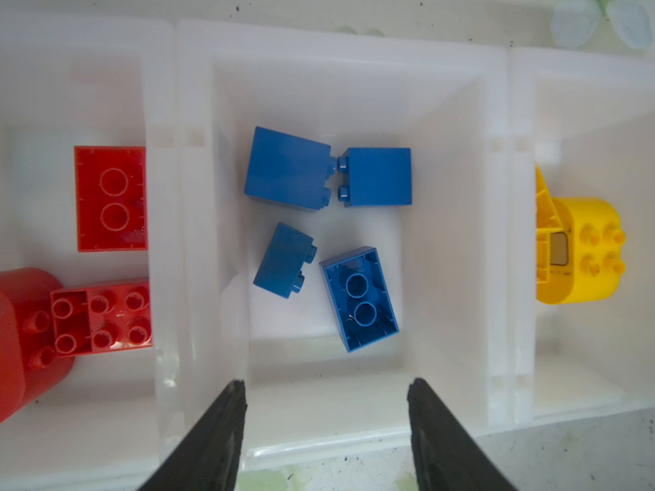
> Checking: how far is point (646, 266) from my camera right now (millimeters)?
155 millimeters.
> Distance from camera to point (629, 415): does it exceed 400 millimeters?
No.
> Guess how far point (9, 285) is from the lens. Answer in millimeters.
132 millimeters.
